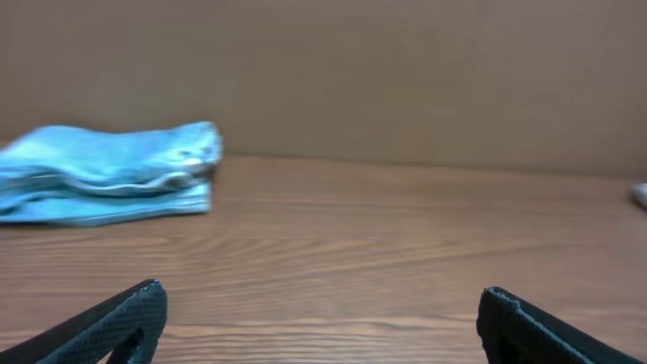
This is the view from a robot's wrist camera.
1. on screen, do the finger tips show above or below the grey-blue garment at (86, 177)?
below
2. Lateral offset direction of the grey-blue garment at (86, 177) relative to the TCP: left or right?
left
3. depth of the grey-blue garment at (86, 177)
385 millimeters
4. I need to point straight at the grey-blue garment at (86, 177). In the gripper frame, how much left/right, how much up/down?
283 millimeters to the left / 91 millimeters down
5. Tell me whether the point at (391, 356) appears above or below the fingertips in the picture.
below
